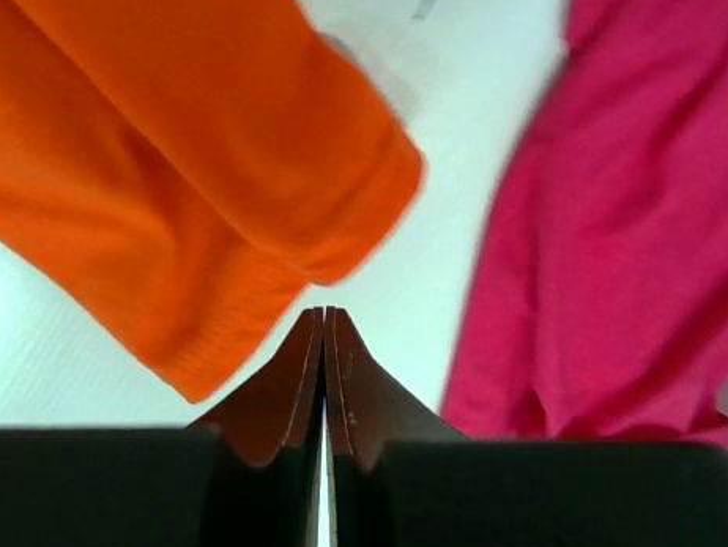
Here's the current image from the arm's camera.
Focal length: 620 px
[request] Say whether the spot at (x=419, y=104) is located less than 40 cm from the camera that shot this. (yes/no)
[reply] yes
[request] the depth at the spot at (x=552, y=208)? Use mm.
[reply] 240 mm
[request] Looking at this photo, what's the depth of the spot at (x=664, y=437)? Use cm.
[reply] 34.3 cm
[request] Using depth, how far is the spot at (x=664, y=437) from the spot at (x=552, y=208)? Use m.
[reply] 0.178 m
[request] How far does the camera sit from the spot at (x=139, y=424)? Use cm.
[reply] 26.9 cm
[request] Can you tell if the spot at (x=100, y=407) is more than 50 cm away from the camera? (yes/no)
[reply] no
